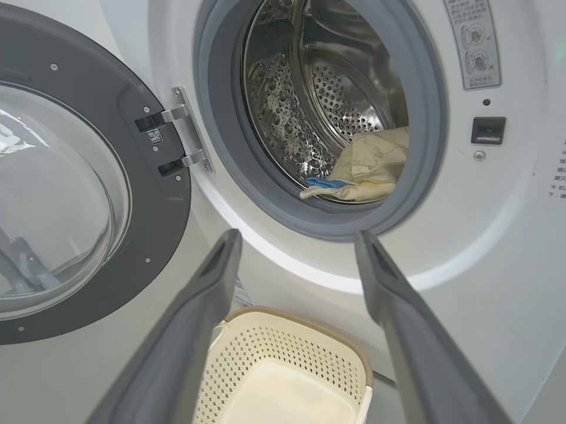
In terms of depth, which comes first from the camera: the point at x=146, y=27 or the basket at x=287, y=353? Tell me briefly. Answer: The point at x=146, y=27 is the nearer one.
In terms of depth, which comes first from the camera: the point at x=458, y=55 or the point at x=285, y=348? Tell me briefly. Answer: The point at x=458, y=55 is the nearer one.
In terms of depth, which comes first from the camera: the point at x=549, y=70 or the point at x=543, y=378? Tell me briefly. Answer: The point at x=549, y=70 is the nearer one.
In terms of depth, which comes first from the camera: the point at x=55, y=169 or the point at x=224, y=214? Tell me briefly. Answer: The point at x=55, y=169 is the nearer one.
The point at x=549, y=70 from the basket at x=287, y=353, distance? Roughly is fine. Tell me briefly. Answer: Roughly 51 centimetres.
